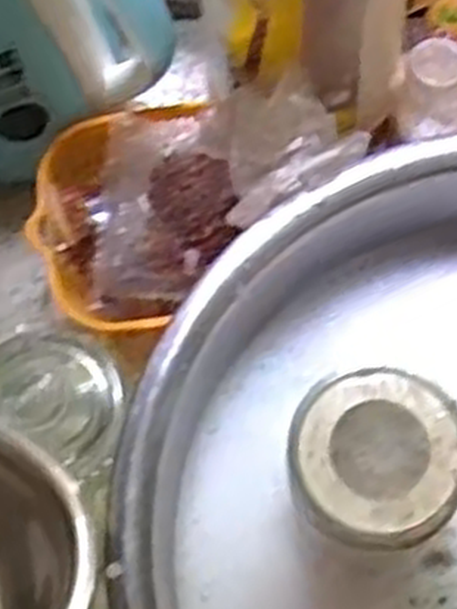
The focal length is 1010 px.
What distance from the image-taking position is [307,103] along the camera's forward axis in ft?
1.725

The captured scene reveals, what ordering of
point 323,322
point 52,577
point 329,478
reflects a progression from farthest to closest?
1. point 323,322
2. point 52,577
3. point 329,478

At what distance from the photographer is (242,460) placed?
536 mm

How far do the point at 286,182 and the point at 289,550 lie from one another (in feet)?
0.629

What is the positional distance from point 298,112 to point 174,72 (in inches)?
8.61

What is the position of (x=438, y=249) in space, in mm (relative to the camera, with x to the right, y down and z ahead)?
(123, -32, 581)

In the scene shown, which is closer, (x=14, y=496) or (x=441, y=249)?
(x=14, y=496)

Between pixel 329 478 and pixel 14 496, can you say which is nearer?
pixel 329 478

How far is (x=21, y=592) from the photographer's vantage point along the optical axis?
48.4 centimetres

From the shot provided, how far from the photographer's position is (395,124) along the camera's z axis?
0.662 meters

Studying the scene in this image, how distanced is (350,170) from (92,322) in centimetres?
17.8

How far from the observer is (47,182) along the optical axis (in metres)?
0.627

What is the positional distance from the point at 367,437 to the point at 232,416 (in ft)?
0.474

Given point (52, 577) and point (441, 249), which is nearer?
point (52, 577)

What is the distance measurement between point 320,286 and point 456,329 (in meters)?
0.083

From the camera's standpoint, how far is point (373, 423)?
1.369 ft

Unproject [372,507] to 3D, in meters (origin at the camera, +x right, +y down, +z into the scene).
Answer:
(0.058, 0.082, 0.406)

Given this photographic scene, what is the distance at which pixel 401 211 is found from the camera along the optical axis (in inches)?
22.29

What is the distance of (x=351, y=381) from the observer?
42.5 cm

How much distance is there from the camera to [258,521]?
0.528 meters

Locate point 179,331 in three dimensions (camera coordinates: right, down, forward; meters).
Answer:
(-0.025, 0.013, 0.514)

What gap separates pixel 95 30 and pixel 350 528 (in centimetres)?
37.5

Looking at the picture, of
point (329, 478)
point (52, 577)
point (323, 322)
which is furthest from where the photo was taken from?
point (323, 322)
